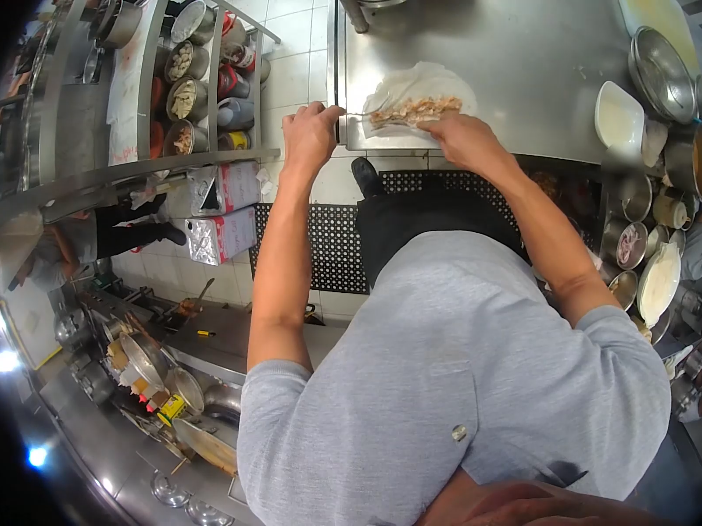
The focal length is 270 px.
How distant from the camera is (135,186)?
0.828 m

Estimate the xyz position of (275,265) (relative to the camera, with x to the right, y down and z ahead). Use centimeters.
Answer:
(-10.4, 0.4, 36.2)

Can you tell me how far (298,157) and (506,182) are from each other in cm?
29.0

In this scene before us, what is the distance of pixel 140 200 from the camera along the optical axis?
37.60 inches

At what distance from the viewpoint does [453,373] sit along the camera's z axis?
191mm

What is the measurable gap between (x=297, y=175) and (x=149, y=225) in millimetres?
1816

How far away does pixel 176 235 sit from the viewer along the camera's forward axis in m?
1.623

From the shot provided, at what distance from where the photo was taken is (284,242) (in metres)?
0.363

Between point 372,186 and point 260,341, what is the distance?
3.415 feet

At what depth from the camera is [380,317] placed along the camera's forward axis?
0.961 ft

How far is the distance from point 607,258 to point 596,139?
32.3cm

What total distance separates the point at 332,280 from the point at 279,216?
375 millimetres

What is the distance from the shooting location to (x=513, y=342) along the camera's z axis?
0.186 meters

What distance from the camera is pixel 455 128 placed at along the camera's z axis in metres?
0.308

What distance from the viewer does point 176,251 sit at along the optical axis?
1.721 m

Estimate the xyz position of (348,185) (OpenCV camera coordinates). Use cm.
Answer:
(-1.5, -37.5, 126.8)

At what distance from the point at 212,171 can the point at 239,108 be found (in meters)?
0.310

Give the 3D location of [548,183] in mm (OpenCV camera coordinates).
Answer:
(812, -316, 857)
